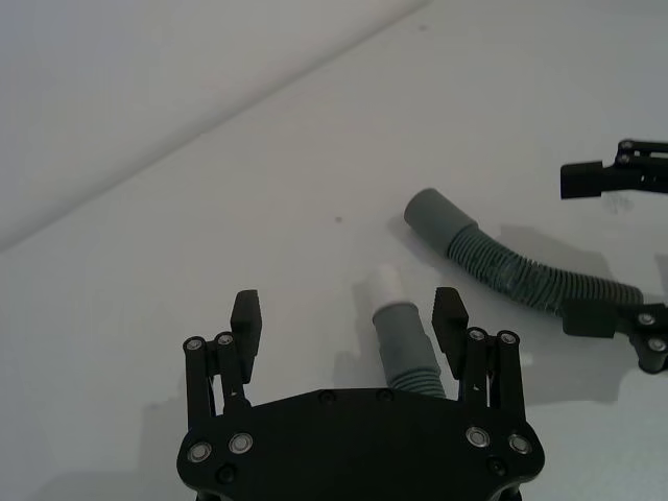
Question: What is the distance between the camera and the point at (602, 372) in meters?
Answer: 0.206 m

Question: Pick the farther one: the point at (595, 386) or the point at (122, 411).
Answer: the point at (122, 411)

Question: Depth of the point at (27, 30) from the viewer in meters?
Answer: 0.263 m

Question: The point at (106, 222) — depth in meters?
Answer: 0.336 m

Question: Is distance camera to the point at (356, 377) smaller than 0.53 m? Answer yes or no.
Answer: yes

Question: Check: the point at (323, 132) nearer than 0.2 m to camera? Answer yes or no.
Answer: no

